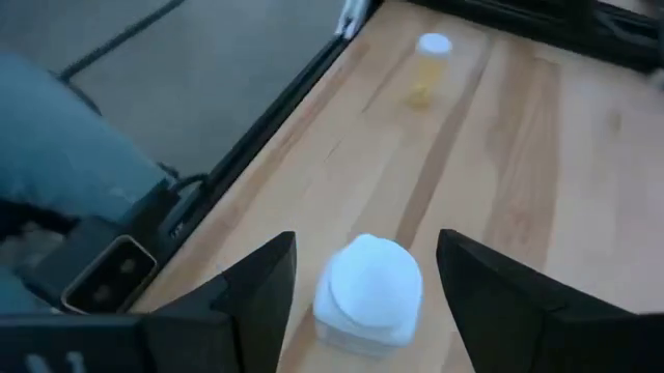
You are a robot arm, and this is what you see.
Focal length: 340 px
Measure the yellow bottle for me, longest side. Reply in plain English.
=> The overall length of the yellow bottle works out to 0.067 meters.
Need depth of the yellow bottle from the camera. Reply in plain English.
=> The distance from the camera to the yellow bottle is 0.271 meters.
